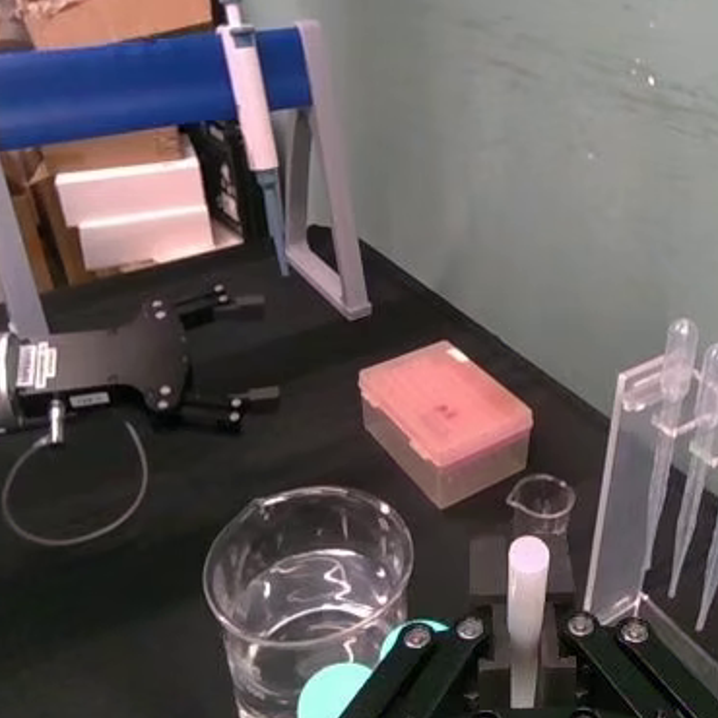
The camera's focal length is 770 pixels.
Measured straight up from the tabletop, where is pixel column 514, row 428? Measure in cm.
4.7

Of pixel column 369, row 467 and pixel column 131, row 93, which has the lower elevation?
pixel column 369, row 467

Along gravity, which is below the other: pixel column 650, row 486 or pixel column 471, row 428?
pixel column 471, row 428

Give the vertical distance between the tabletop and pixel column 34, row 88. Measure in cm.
24.9

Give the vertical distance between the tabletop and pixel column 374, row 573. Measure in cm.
8.1

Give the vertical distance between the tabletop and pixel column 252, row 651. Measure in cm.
11.0

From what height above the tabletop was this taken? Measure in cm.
40.3

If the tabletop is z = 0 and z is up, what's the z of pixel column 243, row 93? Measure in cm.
23.0

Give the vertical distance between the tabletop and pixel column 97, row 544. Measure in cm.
0.0

